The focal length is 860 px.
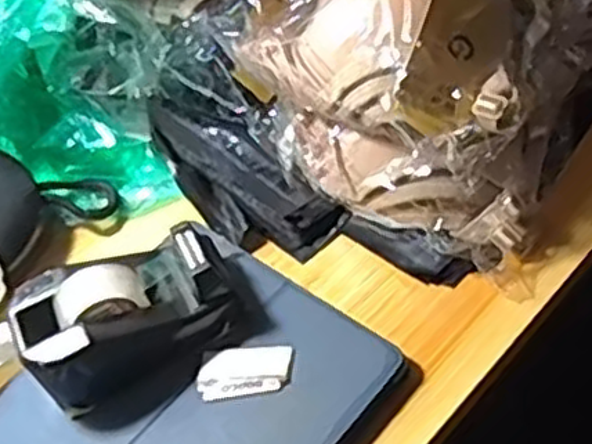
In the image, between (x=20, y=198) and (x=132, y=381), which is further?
(x=20, y=198)

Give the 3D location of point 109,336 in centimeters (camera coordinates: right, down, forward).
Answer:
(-8.3, 5.3, 41.9)

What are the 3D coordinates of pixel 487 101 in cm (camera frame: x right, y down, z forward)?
(9.4, -5.9, 41.0)

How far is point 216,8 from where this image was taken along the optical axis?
0.514 metres

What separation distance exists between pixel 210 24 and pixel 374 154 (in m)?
0.129

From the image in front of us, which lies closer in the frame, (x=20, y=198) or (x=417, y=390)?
(x=417, y=390)

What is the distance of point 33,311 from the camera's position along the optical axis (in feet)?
1.416

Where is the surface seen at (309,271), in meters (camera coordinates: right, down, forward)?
(0.009, 0.027, 0.479)

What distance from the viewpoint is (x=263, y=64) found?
1.519 ft

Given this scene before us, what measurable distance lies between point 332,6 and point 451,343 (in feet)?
0.601

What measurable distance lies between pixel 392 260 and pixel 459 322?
5.3cm

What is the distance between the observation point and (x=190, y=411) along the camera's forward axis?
16.77 inches

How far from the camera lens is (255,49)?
466mm

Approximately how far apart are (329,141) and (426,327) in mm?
114

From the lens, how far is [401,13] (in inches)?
15.99

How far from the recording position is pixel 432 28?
40.6 cm

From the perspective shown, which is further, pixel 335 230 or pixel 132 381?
pixel 335 230

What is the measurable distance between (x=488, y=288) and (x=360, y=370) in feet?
0.272

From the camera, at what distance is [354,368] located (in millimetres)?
419

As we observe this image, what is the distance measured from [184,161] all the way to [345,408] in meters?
0.191

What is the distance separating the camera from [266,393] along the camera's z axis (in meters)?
0.422
